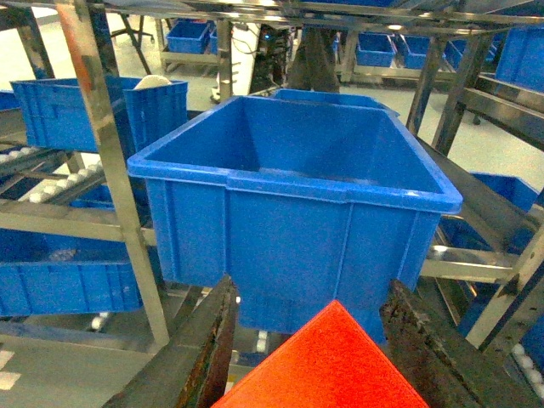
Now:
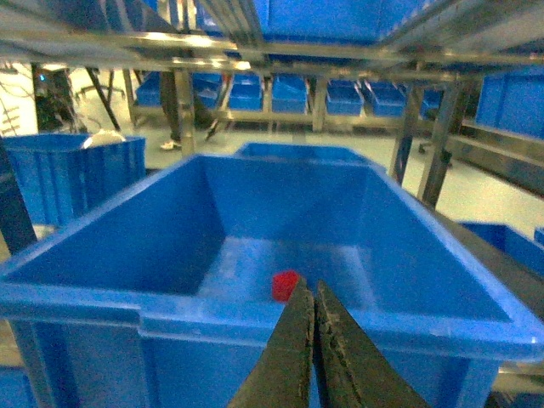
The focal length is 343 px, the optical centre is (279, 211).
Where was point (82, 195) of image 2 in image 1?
[142, 128]
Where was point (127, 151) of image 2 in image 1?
[173, 93]
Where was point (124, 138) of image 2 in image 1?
[170, 82]
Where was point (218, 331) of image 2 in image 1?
[271, 187]
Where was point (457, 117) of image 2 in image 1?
[475, 70]
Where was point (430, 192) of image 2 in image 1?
[443, 141]
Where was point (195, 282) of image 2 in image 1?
hidden
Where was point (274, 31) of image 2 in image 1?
out of view
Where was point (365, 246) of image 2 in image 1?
[374, 177]
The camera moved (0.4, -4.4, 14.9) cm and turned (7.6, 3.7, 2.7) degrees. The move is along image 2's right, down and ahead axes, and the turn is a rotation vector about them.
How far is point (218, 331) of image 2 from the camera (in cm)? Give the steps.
In image 1: (271, 187)
Lens distortion: small
Corrected for the turn = (271, 187) rotated by (-7.6, -3.7, -2.7) degrees = (249, 233)
Disparity in y = 233 − 331 = -98 px
Pixels from centre = 233 − 211 = 22 px
Depth = (focal length × move down − pixels from centre × move ahead) ÷ disparity = (343 × (-4.4) − 22 × 14.9) ÷ (-98) = (-1509.2 − 327.8) ÷ (-98) = -1837 ÷ (-98) = 18.7 cm
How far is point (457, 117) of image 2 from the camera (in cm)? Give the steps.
In image 1: (475, 70)
Lens distortion: small
Corrected for the turn = (475, 70) rotated by (-7.6, -3.7, -2.7) degrees = (434, 117)
Disparity in x = 434 − 457 = -23 px
Pixels from centre = 434 − 279 = 155 px
Depth = (focal length × move right − pixels from centre × move ahead) ÷ disparity = (343 × 0.4 − 155 × 14.9) ÷ (-23) = (137.2 − 2309.5) ÷ (-23) = -2172.3 ÷ (-23) = 94.4 cm
